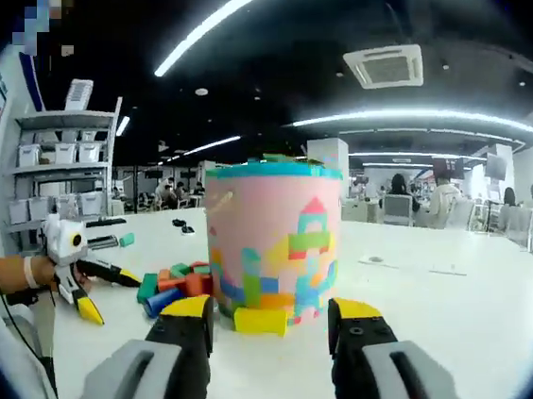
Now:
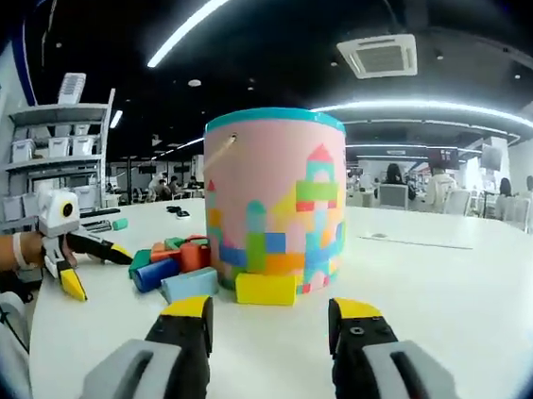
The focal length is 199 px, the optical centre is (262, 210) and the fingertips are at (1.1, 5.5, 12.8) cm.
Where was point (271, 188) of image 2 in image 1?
[265, 238]
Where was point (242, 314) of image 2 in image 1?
[240, 341]
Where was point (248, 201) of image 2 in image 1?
[244, 248]
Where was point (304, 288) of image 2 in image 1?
[295, 320]
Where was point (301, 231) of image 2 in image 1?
[293, 276]
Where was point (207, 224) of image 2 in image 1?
[209, 258]
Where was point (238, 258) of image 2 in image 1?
[237, 295]
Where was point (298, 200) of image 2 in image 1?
[290, 250]
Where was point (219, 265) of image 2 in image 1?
[220, 296]
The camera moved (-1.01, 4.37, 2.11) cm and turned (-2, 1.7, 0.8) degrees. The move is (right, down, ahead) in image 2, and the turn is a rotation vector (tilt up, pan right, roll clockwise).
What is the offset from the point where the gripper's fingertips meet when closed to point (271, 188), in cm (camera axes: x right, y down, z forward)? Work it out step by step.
Match in image 1: (265, 238)
Lens distortion: small
Corrected for the turn = (265, 238) rotated by (2, -1.7, -0.8) degrees = (259, 231)
Shift in y = 231 − 188 = 43 px
Pixels from centre = 231 − 210 = 21 px
Depth = (focal length × move down − pixels from centre × move ahead) ÷ shift = (199 × 4.37 − 21 × 2.11) ÷ 43 = (869.63 − 44.31) ÷ 43 = 825.32 ÷ 43 = 19.2 cm
Right of the camera = (x − centre x) × depth ÷ focal length = (271 − 262) × 19.2 ÷ 199 = 0.9 cm
Down from the camera = (y − centre y) × depth ÷ focal length = (188 − 210) × 19.2 ÷ 199 = -2.1 cm
Offset = (right, down, depth) − fingertips = (0.9, -2.1, 19.2) − (1.1, 5.5, 12.8) = (-0.2, -7.6, 6.4) cm
Between the fingers? no
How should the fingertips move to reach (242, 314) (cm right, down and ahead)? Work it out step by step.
Match in image 1: (240, 341)
Lens distortion: too large to triangulate
Estimated depth ≈ 17.1 cm
Right of the camera ≈ -1.9 cm
Down from the camera ≈ 10.0 cm
Offset = (right, down, depth) − fingertips = (-1.9, 10.0, 17.1) − (1.1, 5.5, 12.8) = (-3.0, 4.5, 4.3) cm
Between the fingers? no
